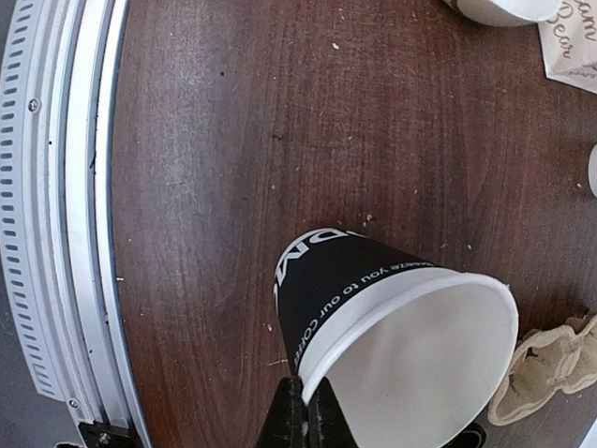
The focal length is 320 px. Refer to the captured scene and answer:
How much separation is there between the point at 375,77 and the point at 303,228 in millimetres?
116

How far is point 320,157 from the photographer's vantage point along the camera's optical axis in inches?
8.15

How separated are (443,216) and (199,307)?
0.633ft

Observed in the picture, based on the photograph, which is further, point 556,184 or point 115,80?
point 556,184

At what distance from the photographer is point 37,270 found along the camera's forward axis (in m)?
0.203

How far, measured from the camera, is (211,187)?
0.674 ft

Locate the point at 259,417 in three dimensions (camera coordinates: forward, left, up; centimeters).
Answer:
(24.3, 3.5, -17.0)

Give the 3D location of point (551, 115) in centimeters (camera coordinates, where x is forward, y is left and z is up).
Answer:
(21.2, -22.9, 9.8)

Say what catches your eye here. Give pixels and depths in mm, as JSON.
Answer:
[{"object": "takeout cup", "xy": [401, 317], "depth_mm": 149}]

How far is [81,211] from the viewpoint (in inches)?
7.87

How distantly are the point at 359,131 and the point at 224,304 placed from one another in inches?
6.04

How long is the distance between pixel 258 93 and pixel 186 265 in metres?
0.128

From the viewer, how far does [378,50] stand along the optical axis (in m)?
0.195

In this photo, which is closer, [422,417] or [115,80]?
[422,417]

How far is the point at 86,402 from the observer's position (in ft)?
0.748

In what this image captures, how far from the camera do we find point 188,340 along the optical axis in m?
0.225

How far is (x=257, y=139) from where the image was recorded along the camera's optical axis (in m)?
0.202

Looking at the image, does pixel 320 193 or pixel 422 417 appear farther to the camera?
pixel 320 193
